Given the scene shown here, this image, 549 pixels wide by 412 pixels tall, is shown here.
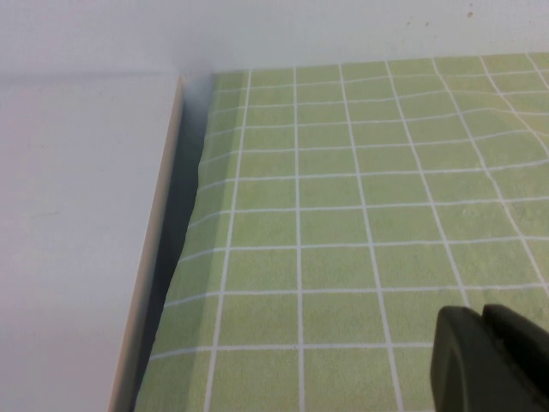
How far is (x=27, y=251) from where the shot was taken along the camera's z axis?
0.37 metres

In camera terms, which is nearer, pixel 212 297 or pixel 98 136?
pixel 212 297

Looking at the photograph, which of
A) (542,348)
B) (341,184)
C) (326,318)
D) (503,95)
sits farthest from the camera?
(503,95)

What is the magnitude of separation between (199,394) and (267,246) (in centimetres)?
11.3

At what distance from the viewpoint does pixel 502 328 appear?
0.321 ft

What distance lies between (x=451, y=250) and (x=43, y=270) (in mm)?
271

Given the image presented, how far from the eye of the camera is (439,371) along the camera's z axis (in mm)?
109

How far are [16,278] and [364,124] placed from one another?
1.003ft

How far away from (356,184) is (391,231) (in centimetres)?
5.8

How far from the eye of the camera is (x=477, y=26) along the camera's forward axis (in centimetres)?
54.0

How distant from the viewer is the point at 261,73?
1.835ft

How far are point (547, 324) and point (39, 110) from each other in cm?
48.8

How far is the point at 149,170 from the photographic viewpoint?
0.44m

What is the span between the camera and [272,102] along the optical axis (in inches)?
20.00

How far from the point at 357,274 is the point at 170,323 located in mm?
119

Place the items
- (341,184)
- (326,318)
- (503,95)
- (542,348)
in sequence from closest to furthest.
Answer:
(542,348)
(326,318)
(341,184)
(503,95)

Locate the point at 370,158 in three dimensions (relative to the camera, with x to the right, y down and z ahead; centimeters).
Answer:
(8.1, -4.5, 42.5)

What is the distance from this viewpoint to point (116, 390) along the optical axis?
281 millimetres

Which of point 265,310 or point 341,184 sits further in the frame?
point 341,184

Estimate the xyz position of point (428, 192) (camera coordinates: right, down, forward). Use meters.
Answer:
(0.116, -0.015, 0.385)

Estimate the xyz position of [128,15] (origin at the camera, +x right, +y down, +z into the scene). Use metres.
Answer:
(-0.147, -0.203, 0.535)

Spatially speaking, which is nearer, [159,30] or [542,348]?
[542,348]

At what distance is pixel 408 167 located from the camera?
16.16 inches
